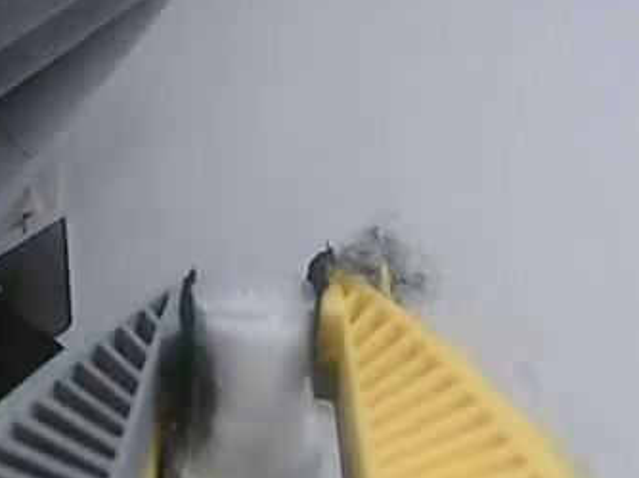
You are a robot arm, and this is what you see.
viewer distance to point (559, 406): 79.6 centimetres
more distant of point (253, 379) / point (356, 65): point (356, 65)
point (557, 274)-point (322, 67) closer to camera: point (557, 274)
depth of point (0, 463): 9.3 centimetres
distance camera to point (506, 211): 91.2 centimetres
